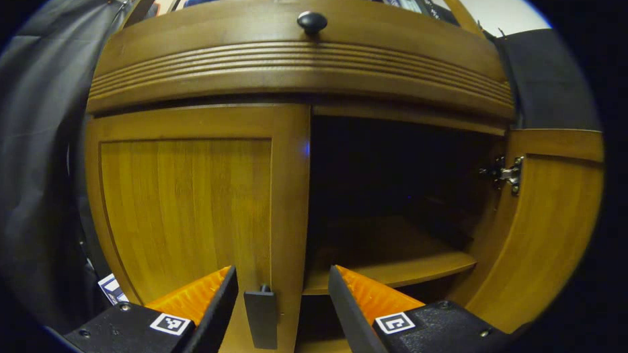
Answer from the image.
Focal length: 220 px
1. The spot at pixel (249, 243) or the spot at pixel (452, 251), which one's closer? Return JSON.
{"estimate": "spot at pixel (249, 243)"}
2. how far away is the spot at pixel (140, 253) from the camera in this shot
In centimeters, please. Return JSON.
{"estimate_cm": 18.0}
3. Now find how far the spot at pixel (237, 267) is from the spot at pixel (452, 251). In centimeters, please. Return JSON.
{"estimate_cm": 31.7}
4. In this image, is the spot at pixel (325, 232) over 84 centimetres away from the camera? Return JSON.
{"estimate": false}
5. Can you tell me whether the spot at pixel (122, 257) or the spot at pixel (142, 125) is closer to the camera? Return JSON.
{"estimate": "spot at pixel (142, 125)"}
